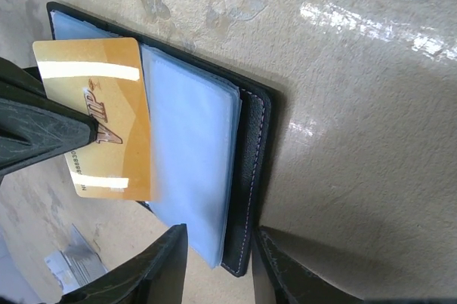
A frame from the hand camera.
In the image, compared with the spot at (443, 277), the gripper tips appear higher.
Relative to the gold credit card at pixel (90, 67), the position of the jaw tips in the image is lower.
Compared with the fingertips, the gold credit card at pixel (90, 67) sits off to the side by 6.1 centimetres left.
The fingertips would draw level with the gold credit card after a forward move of 6.2 centimetres.
